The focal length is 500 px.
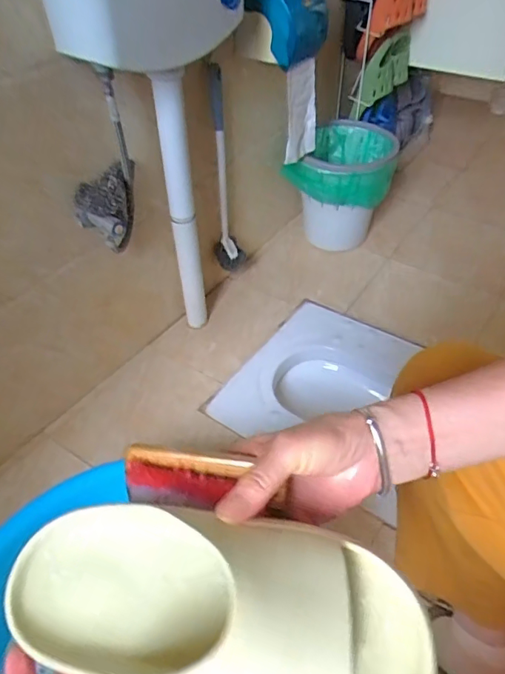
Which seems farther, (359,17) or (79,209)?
(359,17)

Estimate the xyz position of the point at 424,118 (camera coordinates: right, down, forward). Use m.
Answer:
(0.591, -0.748, 1.725)

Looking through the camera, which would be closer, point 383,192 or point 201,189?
point 201,189

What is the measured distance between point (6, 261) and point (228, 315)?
54.5 cm

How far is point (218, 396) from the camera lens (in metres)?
1.027

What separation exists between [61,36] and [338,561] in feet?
2.269

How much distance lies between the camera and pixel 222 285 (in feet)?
4.092

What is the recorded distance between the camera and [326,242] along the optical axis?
1382mm

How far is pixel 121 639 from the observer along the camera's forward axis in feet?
0.908

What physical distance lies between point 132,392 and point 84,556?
2.478ft

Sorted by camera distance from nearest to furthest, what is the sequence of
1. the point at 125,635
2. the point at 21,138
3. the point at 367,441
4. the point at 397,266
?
the point at 125,635
the point at 367,441
the point at 21,138
the point at 397,266

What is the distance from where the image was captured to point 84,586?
0.290 meters

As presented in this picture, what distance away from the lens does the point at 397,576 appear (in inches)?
11.07

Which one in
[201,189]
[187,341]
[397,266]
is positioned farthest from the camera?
[397,266]

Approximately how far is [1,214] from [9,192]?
33 mm

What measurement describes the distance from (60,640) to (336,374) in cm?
92.1

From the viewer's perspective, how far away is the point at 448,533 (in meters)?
0.551

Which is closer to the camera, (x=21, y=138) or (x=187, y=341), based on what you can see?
(x=21, y=138)

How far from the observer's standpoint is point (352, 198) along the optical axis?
3.952ft

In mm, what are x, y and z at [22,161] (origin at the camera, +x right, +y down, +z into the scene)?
(-331, -253, 724)

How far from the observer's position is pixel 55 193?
0.783 metres

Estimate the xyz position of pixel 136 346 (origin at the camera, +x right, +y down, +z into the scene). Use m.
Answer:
(-0.249, 0.020, 1.080)

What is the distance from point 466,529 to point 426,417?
0.696ft
